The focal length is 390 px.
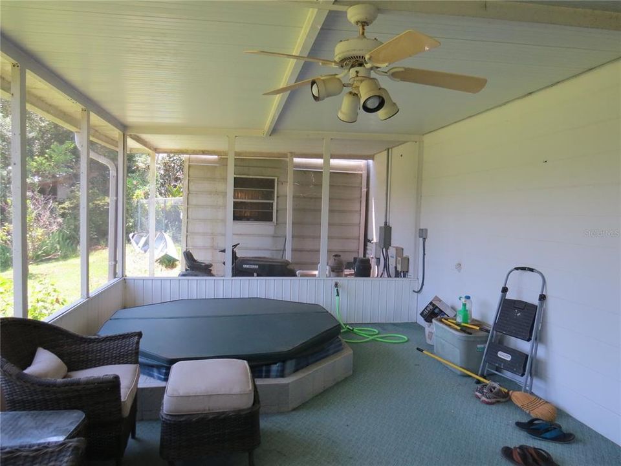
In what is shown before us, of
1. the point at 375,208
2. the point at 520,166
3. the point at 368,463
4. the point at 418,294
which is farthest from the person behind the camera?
the point at 375,208

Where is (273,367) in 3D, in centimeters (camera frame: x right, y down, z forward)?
(-31, 111, 323)

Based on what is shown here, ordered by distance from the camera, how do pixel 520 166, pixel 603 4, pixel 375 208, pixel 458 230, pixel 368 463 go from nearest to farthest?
pixel 603 4 → pixel 368 463 → pixel 520 166 → pixel 458 230 → pixel 375 208

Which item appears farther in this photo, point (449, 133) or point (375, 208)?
point (375, 208)

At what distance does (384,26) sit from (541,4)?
836mm

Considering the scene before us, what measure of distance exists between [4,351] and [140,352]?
1065mm

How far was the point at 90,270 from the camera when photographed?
4293 millimetres

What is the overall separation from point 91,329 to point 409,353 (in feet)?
11.3

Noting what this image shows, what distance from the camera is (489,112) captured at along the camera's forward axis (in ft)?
13.7

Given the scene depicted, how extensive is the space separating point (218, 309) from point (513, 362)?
3.01 meters

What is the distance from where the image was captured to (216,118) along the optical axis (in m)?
5.00

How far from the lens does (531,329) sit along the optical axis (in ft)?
11.0

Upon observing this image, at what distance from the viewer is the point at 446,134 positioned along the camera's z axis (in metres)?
5.07

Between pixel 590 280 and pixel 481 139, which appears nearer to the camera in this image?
pixel 590 280

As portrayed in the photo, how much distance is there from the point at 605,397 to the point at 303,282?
3504 millimetres

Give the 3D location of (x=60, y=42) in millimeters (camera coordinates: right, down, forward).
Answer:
(-1674, -1276, 2631)

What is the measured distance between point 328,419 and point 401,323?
2838mm

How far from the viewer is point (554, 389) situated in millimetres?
3273

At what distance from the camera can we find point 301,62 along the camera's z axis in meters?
2.79

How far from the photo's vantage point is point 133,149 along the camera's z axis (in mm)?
7320

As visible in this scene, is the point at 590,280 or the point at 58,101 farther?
the point at 58,101

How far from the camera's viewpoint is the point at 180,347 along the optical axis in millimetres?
3246

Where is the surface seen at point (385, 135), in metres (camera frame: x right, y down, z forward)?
(1.08, -1.40, 5.64)
